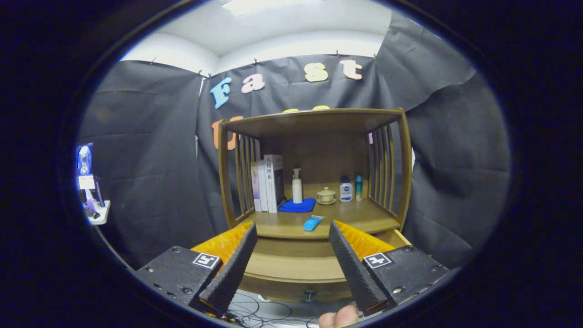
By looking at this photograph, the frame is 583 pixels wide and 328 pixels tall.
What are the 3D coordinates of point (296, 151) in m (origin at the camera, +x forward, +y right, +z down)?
(0.714, 0.004, -0.084)

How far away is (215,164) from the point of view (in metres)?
1.073

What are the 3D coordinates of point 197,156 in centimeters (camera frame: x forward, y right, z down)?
(106.7, -84.8, -9.5)

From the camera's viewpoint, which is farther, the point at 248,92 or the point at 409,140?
the point at 248,92

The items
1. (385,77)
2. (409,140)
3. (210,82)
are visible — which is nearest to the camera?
(409,140)

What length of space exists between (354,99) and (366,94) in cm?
13.7

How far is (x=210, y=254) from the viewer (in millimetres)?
71

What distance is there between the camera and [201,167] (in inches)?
42.61

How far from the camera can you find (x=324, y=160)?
70.0 centimetres

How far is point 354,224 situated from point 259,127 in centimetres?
49.0

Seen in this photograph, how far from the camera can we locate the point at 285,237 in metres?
0.381

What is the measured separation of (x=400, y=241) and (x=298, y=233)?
11.98 inches

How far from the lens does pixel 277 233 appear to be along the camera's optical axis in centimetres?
38.9

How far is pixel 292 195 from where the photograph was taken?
72.5 cm

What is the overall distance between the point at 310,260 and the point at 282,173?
0.468 m

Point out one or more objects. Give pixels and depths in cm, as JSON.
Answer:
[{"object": "drawer", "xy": [291, 269], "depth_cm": 32.7}, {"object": "wooden cabinet", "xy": [314, 182], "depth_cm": 71.1}, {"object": "blue tube", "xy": [313, 222], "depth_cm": 42.3}, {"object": "small lidded jar", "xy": [326, 196], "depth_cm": 63.1}, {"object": "folded blue cloth", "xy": [297, 205], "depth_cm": 61.0}, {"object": "white pump bottle", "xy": [297, 186], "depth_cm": 67.2}]

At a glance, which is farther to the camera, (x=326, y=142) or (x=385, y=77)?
(x=385, y=77)

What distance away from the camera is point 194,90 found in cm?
99.0
